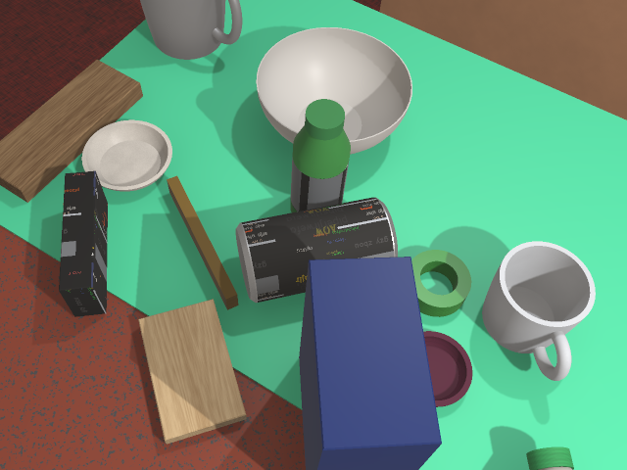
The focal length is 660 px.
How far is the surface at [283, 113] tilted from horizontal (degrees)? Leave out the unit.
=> 42
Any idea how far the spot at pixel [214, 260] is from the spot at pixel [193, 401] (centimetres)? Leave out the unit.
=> 11.7
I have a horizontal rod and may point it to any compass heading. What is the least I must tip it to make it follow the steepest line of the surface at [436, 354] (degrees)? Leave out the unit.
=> 0
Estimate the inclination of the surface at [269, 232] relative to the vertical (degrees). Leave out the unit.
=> 81
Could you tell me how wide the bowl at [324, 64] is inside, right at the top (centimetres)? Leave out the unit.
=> 14.1
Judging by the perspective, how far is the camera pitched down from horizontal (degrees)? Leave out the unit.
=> 59
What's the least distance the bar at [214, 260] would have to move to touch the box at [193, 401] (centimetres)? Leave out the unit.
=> 0.8
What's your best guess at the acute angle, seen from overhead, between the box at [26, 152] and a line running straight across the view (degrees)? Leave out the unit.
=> 58
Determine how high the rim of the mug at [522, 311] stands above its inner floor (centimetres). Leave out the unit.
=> 6.2
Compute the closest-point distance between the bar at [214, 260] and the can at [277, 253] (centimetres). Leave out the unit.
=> 0.9
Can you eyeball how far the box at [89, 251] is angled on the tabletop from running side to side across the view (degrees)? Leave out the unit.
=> 81
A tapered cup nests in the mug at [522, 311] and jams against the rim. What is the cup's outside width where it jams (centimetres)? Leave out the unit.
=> 6.5
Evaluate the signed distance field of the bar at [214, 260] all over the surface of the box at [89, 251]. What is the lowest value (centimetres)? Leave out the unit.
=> 5.5
